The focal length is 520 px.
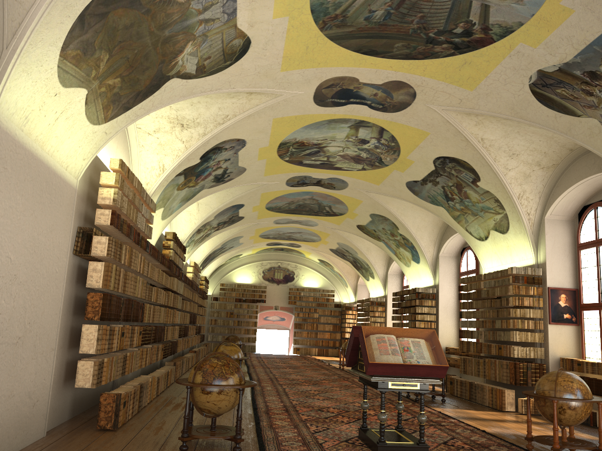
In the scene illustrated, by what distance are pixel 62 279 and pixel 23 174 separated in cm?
230

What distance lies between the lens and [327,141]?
1574cm

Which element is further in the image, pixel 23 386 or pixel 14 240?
pixel 23 386

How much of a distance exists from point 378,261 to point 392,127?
639 inches

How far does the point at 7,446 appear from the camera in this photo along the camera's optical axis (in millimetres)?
6893

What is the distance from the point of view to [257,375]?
20.0 meters

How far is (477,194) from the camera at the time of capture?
1568cm

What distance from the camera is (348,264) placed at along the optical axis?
112 feet

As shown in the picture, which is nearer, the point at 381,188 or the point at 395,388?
the point at 395,388

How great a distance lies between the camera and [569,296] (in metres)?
14.2

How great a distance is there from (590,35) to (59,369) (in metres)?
10.6

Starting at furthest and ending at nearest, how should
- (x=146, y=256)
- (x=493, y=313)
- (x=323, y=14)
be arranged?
(x=493, y=313) > (x=146, y=256) > (x=323, y=14)

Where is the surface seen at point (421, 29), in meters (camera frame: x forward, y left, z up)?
(9.72, -2.24, 3.86)

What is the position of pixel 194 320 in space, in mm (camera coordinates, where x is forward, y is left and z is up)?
(26961, 5489, -4372)

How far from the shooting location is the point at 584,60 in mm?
9230

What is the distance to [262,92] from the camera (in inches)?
464

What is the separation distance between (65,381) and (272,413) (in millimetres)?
4293

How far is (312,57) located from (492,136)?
5355 mm

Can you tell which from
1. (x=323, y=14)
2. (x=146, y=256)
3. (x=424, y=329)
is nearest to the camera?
(x=424, y=329)

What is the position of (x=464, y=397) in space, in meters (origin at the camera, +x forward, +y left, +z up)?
(15.84, -4.96, -4.91)

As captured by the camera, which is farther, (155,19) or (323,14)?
(323,14)

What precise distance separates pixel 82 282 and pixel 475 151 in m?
10.1

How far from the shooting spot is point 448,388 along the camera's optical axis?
17.0 metres
